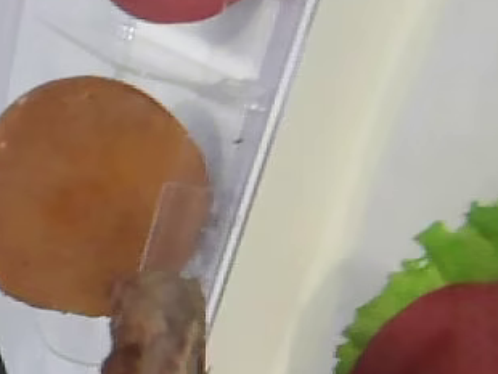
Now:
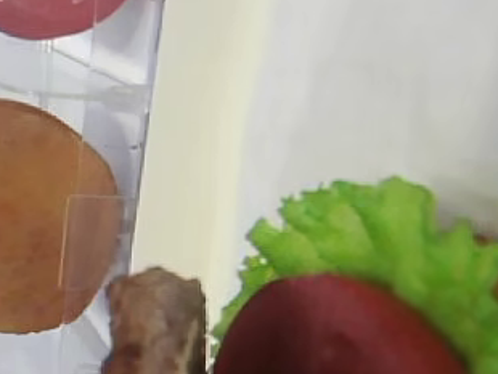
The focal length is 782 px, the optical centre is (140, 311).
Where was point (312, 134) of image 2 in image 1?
[468, 146]
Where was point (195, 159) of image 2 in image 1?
[319, 160]
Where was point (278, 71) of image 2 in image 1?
[431, 81]
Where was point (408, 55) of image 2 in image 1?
out of view
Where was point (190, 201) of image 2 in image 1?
[307, 201]
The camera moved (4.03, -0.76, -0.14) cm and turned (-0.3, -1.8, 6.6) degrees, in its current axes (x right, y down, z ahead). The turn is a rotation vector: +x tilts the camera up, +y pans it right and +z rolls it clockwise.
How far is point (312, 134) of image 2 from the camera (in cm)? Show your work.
Same point in image 1: (468, 146)
Lens distortion: small
Without the rotation = (468, 146) rotated by (0.3, 1.8, -6.6) degrees = (476, 101)
Shift in x = 476 - 312 = 164 px
Pixels from centre = 476 - 140 = 336 px
Depth = (focal length * move right - pixels from centre * move ahead) / shift = (782 * 4.03 - 336 * (-0.14)) / 164 = (3151.46 - (-47.04)) / 164 = 3198.5 / 164 = 19.5 cm
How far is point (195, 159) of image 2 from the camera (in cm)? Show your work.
Same point in image 1: (319, 160)
Lens distortion: small
Without the rotation = (319, 160) rotated by (0.3, 1.8, -6.6) degrees = (326, 133)
Shift in x = 326 - 195 = 131 px
Pixels from centre = 326 - 140 = 186 px
Depth = (focal length * move right - pixels from centre * move ahead) / shift = (782 * 4.03 - 186 * (-0.14)) / 131 = (3151.46 - (-26.04)) / 131 = 3177.5 / 131 = 24.3 cm
